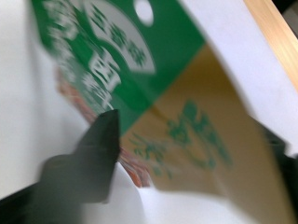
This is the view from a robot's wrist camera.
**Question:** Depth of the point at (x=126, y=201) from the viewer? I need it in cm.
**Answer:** 24.3 cm

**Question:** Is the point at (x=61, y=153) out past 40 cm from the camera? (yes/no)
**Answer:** no

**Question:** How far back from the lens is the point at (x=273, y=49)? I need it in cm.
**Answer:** 36.7 cm

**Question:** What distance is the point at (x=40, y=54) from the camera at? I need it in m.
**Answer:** 0.322 m

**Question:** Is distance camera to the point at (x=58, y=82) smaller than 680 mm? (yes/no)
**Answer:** yes

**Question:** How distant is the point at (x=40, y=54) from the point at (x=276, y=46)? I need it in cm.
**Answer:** 41.4 cm

